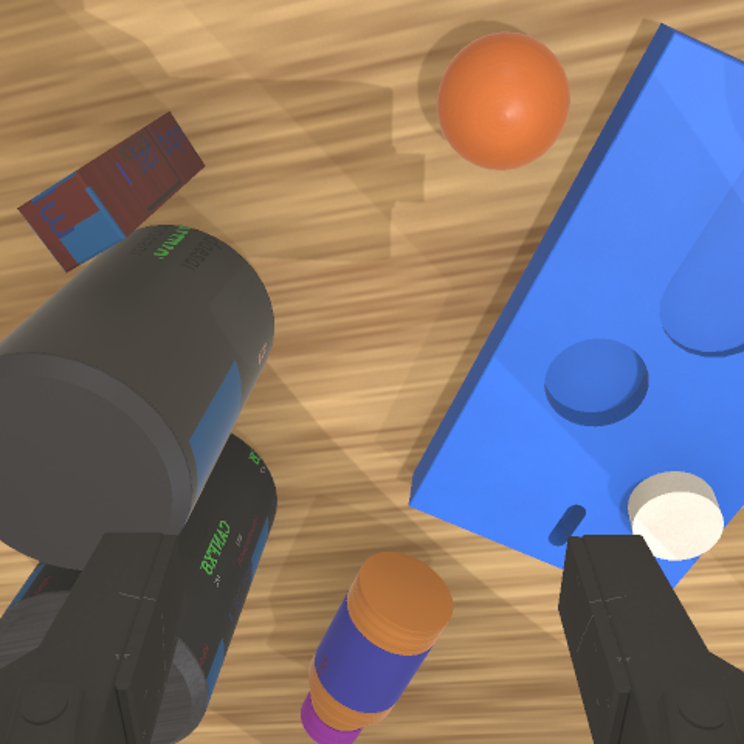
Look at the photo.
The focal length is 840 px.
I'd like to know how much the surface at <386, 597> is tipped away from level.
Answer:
90°.
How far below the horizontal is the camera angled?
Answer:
60°.
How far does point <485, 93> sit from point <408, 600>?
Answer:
20.6 centimeters.
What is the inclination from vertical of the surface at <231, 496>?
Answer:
0°.
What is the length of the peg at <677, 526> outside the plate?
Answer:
1.2 centimeters.
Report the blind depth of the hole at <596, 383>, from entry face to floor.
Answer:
1.0 centimeters.
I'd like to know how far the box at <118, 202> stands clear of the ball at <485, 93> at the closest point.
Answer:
8.5 centimeters.
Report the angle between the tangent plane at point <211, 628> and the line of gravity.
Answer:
0°.
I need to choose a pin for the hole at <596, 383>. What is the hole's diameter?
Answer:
3.5 centimeters.
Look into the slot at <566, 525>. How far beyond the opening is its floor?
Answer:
1.3 centimeters.
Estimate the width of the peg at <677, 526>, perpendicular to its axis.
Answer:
3.1 centimeters.
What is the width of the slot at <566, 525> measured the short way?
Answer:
0.7 centimeters.
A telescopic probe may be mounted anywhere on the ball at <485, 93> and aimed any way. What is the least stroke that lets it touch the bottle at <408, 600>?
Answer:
17.6 centimeters.
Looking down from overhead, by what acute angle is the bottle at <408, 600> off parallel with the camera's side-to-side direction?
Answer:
68°.
